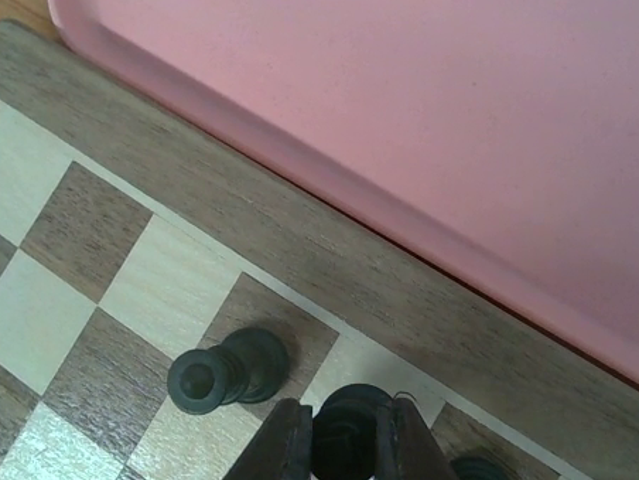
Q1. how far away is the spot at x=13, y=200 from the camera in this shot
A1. 0.163 m

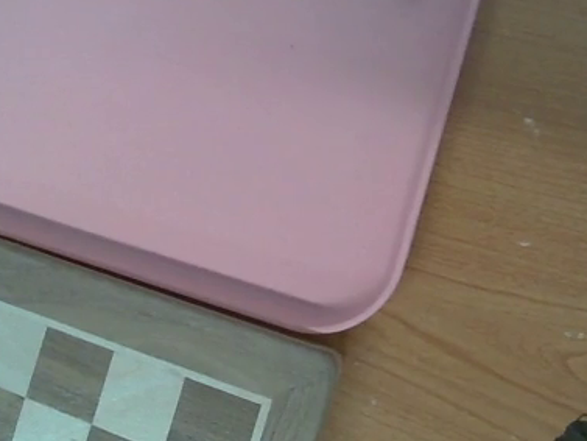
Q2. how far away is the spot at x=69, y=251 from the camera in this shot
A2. 0.251 m

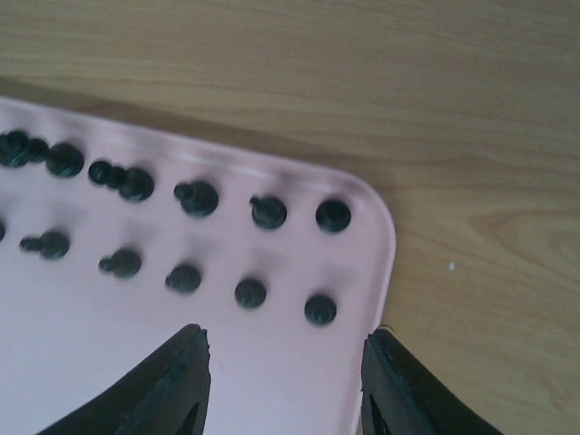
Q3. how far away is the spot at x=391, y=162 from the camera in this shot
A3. 0.201 m

